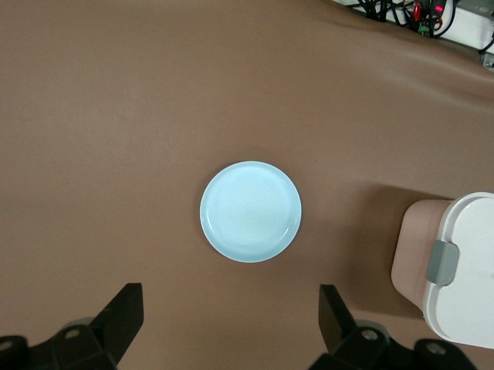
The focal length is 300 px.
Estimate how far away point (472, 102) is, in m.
0.606
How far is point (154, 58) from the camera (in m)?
0.529
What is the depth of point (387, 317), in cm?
60.9
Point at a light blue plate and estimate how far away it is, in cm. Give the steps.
Pixel: (251, 206)
Endpoints: (214, 247), (287, 175)
Size in pixels = √((287 − 214)² + (247 − 175)²) = 103 px
Actual size ≈ 18.6 cm
Distance = focal length × actual size ÷ size in pixels = 300 × 18.6 ÷ 103 = 54.2 cm
